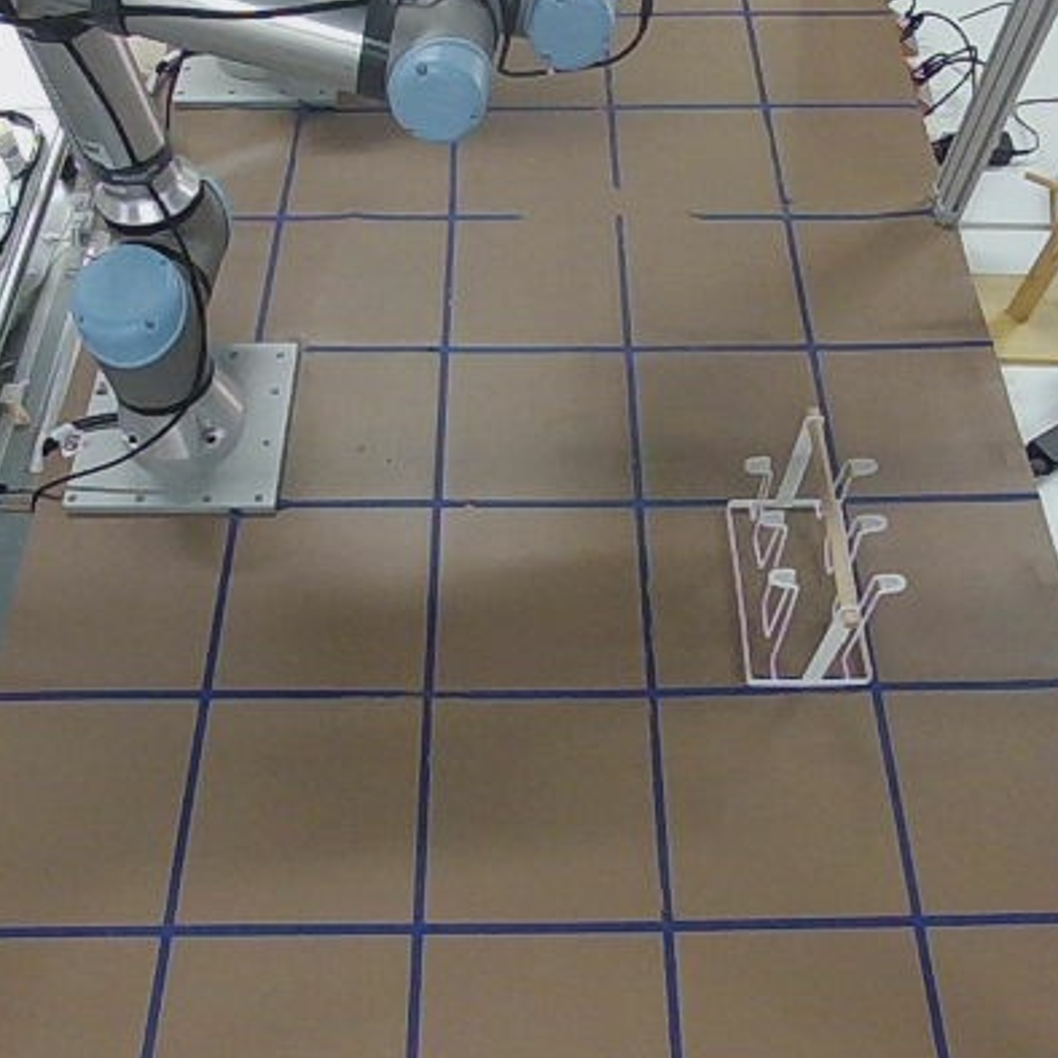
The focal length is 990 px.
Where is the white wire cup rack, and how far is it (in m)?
(806, 600), 1.114 m
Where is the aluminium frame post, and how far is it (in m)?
(1035, 17), 1.139 m
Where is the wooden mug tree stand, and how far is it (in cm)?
(1040, 320), 139.6 cm
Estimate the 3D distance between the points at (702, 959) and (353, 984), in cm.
32.7
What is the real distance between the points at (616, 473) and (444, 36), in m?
0.56
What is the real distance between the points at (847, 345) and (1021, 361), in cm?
27.9
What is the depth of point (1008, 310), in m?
1.41
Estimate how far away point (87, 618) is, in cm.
111.1
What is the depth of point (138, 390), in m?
1.09
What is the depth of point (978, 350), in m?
1.29
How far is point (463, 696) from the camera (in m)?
1.06
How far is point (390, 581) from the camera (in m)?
1.13
